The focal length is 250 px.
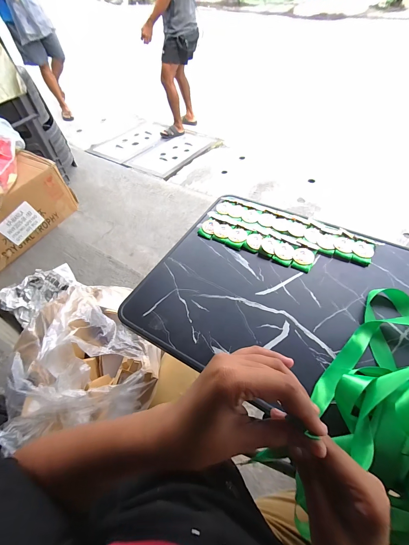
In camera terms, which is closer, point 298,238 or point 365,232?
point 298,238

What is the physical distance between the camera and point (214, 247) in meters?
0.51

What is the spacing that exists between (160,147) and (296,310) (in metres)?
2.36

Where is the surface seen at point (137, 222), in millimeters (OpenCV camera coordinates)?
(-432, -319, 1624)

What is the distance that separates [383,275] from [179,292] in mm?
364

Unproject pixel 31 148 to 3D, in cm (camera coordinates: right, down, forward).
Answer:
(-106.5, -76.3, 156.6)

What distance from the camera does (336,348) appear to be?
370 millimetres

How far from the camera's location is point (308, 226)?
52.4 centimetres

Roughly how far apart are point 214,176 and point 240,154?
40.3 cm

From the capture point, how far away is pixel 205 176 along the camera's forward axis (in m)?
2.03

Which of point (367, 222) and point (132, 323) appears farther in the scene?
point (367, 222)

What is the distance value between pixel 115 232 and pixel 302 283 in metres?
1.34

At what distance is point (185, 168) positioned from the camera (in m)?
2.12

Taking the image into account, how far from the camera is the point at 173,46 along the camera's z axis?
1889 millimetres

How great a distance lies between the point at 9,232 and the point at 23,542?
1.16m

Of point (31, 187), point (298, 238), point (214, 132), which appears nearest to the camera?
point (298, 238)

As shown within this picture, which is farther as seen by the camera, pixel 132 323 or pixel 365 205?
pixel 365 205

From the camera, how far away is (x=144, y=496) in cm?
31.0

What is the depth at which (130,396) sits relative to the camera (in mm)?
453

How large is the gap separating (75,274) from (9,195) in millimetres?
386

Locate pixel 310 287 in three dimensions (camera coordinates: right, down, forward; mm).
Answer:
(184, 26, 441)

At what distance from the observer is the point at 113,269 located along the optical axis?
1063mm

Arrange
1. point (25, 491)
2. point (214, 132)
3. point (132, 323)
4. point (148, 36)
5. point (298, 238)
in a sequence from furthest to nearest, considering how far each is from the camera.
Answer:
point (214, 132), point (148, 36), point (298, 238), point (132, 323), point (25, 491)
